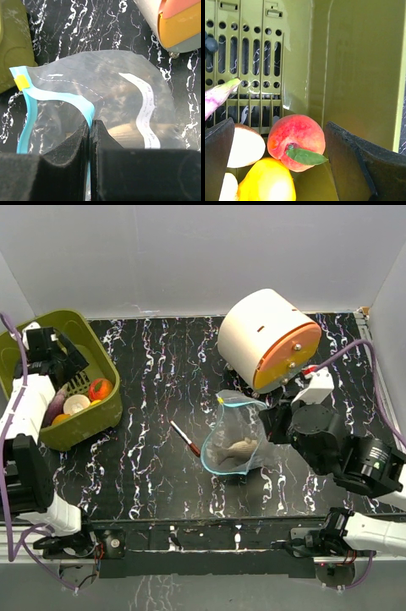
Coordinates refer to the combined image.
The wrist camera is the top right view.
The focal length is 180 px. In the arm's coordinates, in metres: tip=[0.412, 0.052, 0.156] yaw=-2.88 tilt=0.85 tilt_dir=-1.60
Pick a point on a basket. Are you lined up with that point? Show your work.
Basket: at (357, 75)
Where the gripper would land, going straight down: (253, 109)
Error right in the picture ~ 0.095 m
Error up in the picture ~ 0.044 m
Picture right, in the arm's axes = (cos(yaw), sin(yaw)) = (cos(-2.88), sin(-2.88)) = (-0.966, -0.259)
Picture up, in the arm's axes = (-sin(yaw), cos(yaw)) = (0.259, -0.966)
Move = error right * picture right + error up * picture up = 0.095 * (-0.966, -0.259) + 0.044 * (0.259, -0.966) = (-0.080, -0.067) m
Target = tip + move = (0.412, 0.052) + (-0.080, -0.067) = (0.332, -0.015) m
Length of the move = sqrt((-0.080)**2 + (-0.067)**2) = 0.104 m
Lined up (within 0.02 m)? 0.104 >= 0.02, so no
